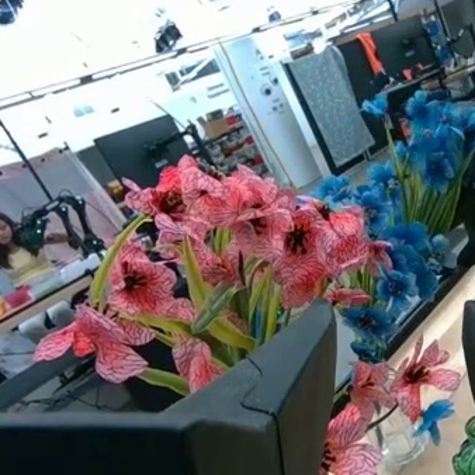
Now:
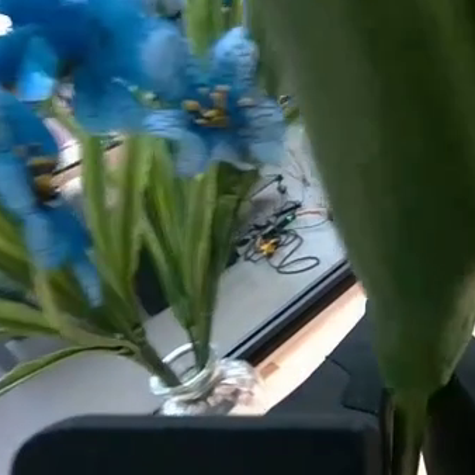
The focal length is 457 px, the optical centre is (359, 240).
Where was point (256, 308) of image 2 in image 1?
hidden
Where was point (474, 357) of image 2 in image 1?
on the gripper
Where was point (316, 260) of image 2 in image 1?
hidden
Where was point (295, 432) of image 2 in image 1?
on the gripper
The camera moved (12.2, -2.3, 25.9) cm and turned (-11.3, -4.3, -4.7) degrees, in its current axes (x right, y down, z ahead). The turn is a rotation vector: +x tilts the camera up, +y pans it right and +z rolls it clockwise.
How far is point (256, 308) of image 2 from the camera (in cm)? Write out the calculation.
Match in image 1: hidden, so can't triangulate
Depth: about 215.8 cm
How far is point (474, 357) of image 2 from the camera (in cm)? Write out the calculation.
Match in image 1: it moves with the camera, so can't triangulate
Depth: about 7.5 cm
